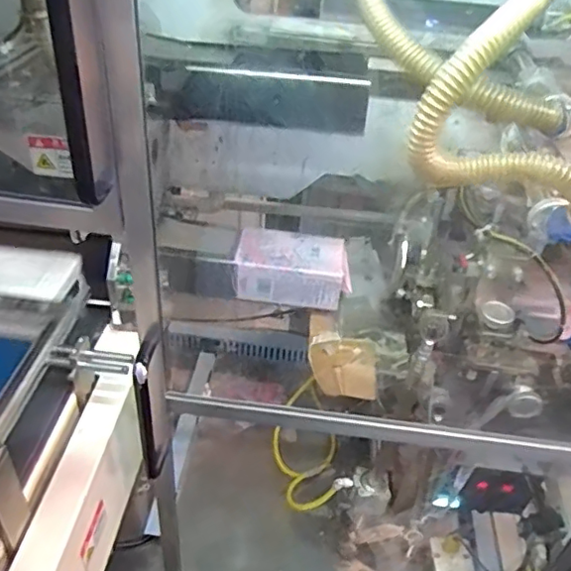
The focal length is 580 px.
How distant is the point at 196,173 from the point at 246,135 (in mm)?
148

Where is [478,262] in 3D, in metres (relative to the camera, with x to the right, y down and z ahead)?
(0.288, -0.035, 0.863)

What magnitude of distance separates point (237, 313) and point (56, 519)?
112.0 centimetres

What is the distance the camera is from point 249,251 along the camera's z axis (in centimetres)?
106.6

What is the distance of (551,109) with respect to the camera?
0.710 m

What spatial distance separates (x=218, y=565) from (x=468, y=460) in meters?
0.650

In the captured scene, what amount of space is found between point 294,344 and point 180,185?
755 millimetres

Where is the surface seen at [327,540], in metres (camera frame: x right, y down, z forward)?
(0.095, 0.578, 1.307)

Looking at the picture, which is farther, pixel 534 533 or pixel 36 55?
pixel 534 533

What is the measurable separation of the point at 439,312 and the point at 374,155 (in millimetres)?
524

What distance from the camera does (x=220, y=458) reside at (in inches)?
63.38

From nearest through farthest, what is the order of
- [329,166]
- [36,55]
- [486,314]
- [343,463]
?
[486,314]
[36,55]
[329,166]
[343,463]

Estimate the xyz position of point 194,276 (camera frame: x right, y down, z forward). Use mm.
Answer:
(-164, -17, 1044)

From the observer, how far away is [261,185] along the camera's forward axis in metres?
1.328

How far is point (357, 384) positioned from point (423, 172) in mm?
444

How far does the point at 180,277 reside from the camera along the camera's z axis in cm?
104.5

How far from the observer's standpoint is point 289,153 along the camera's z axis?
1.277m

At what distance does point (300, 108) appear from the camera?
92.9cm

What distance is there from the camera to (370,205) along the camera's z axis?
4.852 ft

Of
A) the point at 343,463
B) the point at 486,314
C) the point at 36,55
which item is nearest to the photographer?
the point at 486,314

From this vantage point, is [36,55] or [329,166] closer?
[36,55]

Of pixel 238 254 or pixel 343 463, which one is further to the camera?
pixel 343 463

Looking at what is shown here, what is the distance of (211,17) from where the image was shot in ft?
3.645
